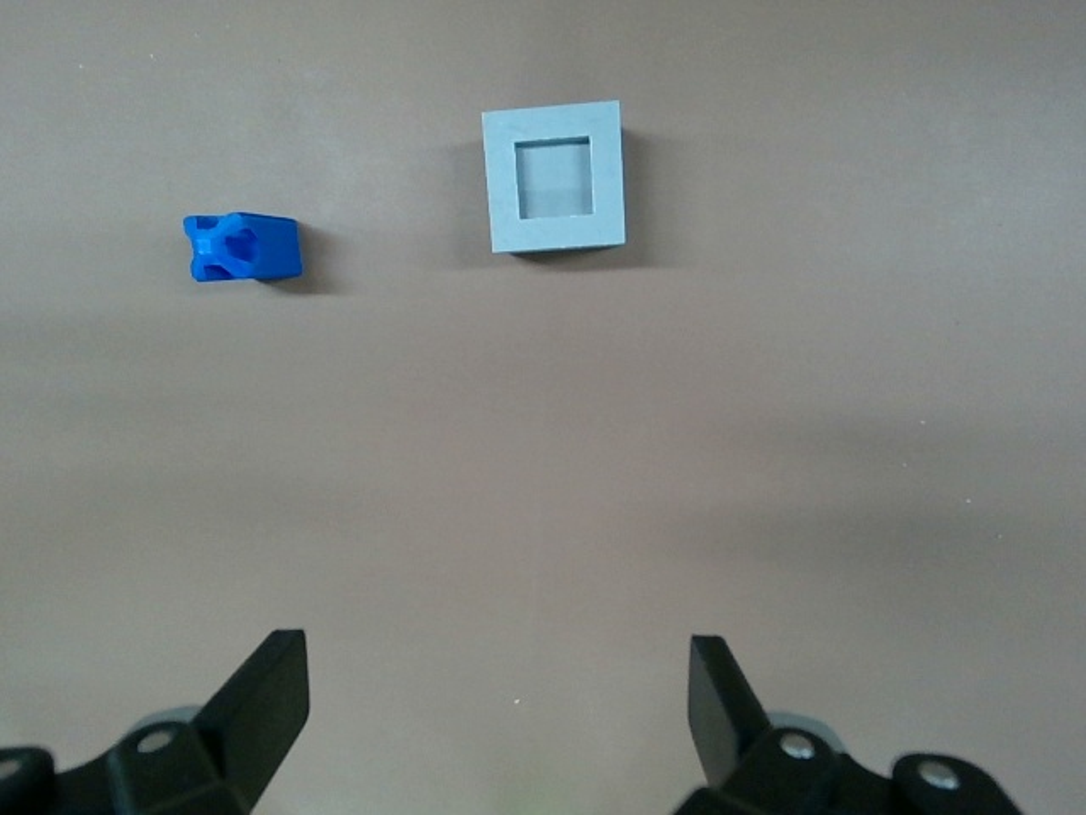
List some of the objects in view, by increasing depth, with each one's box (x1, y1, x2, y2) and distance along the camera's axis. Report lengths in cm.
- blue plastic block: [482, 100, 626, 253], 44.2 cm
- blue plastic block: [183, 212, 302, 282], 45.8 cm

